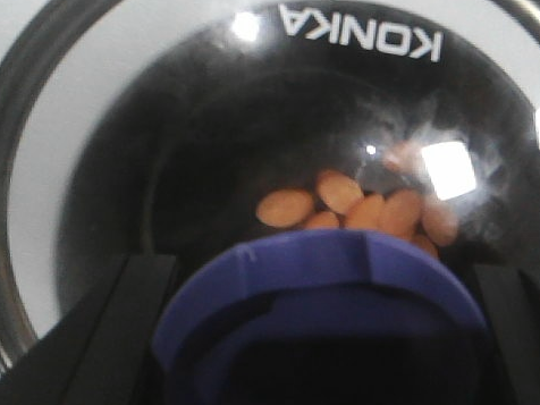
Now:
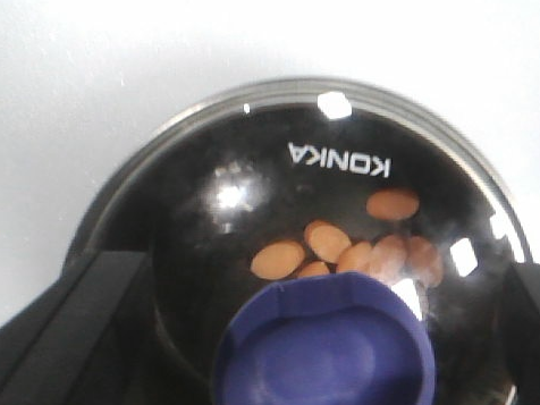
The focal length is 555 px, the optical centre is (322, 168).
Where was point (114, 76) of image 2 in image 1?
hidden
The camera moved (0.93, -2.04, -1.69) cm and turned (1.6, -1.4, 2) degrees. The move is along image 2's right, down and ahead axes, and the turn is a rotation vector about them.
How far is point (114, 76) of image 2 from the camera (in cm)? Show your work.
Same point in image 1: hidden, so can't triangulate
Estimated depth ~ 27.3 cm
